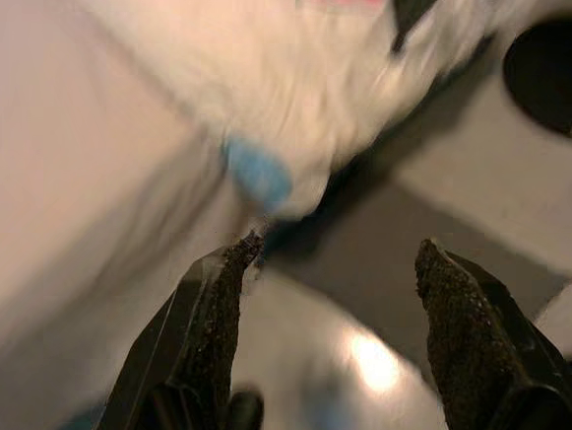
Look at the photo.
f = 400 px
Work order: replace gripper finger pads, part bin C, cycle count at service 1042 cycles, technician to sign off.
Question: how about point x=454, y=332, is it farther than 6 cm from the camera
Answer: yes

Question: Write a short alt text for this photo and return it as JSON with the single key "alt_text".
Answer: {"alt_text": "Blurry close-up from a gripper camera, with two dark textured fingers in front of pale surfaces and a small blue patch."}

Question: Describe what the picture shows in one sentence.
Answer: Two dark, rough-textured gripper fingers reach in from the bottom of a blurry scene with a whitish, soft-looking item, a blue patch, a grey area and a shiny pale surface with a bright reflection.

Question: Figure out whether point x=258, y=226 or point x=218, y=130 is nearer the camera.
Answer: point x=218, y=130

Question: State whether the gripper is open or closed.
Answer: Open

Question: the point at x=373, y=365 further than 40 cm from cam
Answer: yes

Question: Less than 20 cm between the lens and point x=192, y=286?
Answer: yes

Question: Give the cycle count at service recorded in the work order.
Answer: 1042 cycles

